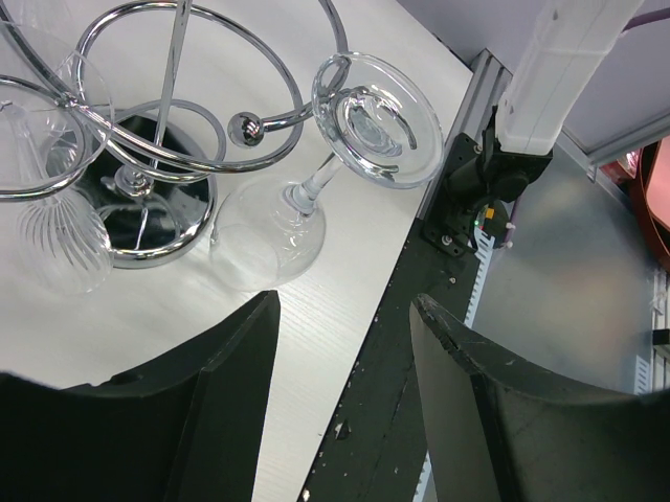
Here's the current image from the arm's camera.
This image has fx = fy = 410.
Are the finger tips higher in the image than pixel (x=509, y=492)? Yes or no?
Yes.
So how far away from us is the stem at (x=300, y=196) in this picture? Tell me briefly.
242 millimetres, roughly.
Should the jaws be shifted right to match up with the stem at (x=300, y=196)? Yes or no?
no
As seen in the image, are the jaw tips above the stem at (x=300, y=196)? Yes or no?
No.
